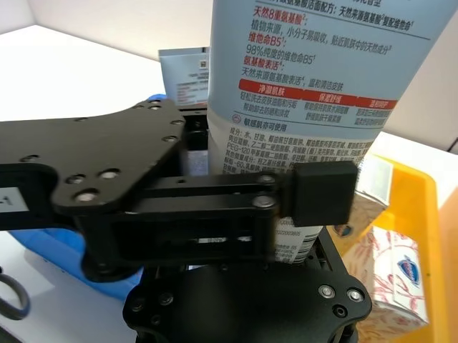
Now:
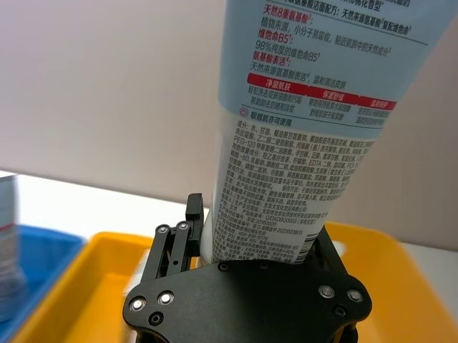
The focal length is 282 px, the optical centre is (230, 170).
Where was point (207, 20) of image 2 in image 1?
out of view
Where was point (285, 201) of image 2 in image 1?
moved
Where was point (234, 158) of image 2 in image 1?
moved
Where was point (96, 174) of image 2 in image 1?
hidden
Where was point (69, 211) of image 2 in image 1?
hidden
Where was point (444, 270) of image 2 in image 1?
out of view
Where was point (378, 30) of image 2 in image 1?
on the gripper
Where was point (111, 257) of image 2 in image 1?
hidden
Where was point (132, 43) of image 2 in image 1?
out of view
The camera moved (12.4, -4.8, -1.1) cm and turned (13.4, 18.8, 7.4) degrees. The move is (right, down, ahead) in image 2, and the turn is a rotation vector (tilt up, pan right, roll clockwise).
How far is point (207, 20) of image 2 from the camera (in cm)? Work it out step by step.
Same point in image 1: out of view, so can't triangulate
Depth by eye ~ 37.8 cm
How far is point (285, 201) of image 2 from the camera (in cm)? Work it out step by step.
Same point in image 1: it moved, so can't triangulate
Depth by eye ~ 10.7 cm
